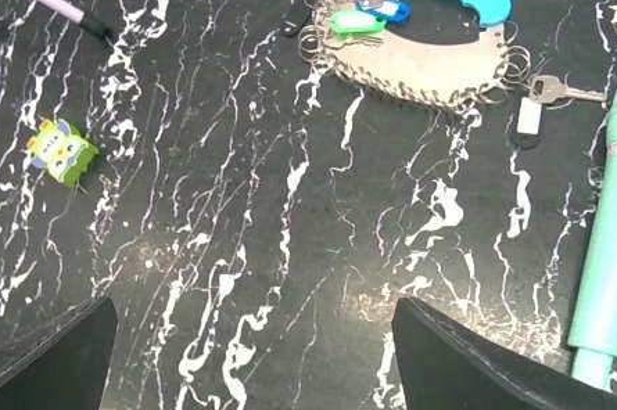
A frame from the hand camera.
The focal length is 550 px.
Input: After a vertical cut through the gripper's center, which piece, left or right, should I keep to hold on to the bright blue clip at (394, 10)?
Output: right
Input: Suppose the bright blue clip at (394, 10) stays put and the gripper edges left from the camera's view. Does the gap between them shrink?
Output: no
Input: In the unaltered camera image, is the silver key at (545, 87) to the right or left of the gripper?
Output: right
